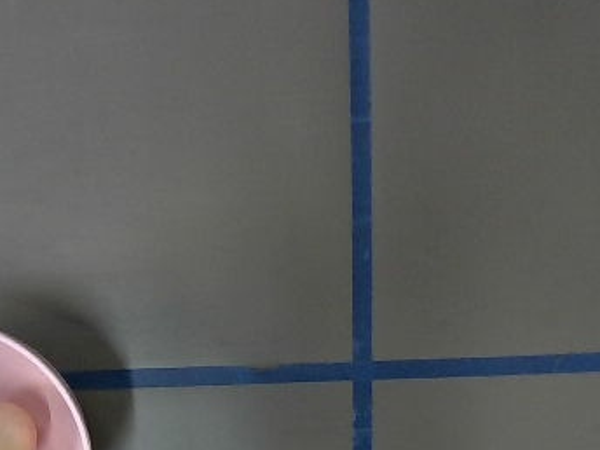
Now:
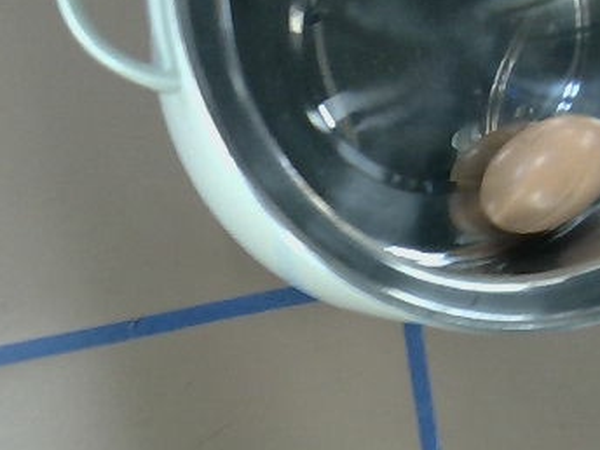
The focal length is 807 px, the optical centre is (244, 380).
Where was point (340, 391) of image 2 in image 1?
out of view
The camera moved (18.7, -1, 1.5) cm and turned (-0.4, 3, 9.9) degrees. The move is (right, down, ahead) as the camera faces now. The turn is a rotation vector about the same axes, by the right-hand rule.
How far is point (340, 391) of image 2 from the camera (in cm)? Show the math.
In image 1: out of view, so can't triangulate
Depth ≈ 41.4 cm
